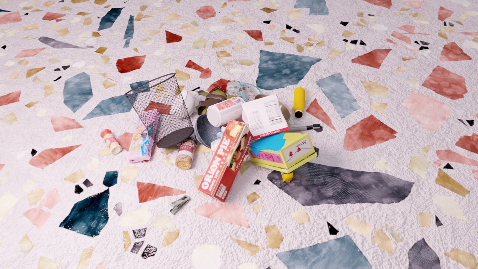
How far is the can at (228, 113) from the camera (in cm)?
122.7
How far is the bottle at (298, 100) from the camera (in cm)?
134.0
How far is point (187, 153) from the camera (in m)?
1.153
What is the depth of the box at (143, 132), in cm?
125.8
